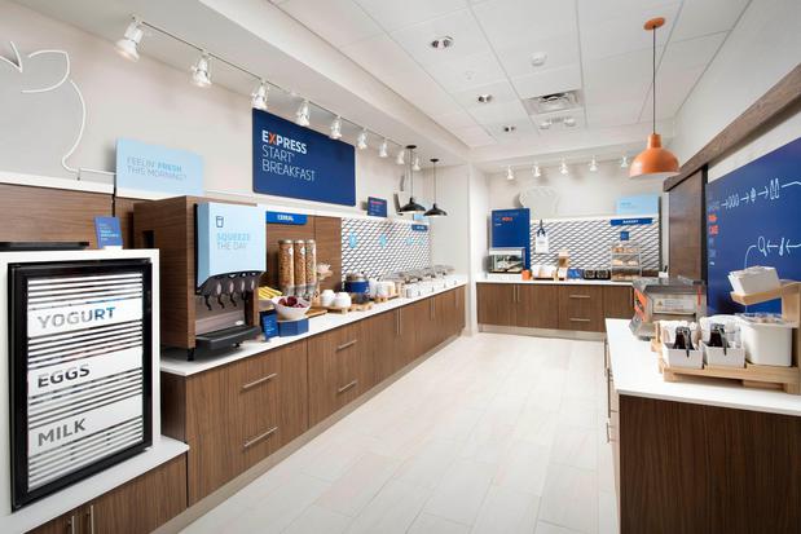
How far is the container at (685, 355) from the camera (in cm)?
171.2
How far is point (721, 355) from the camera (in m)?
1.648
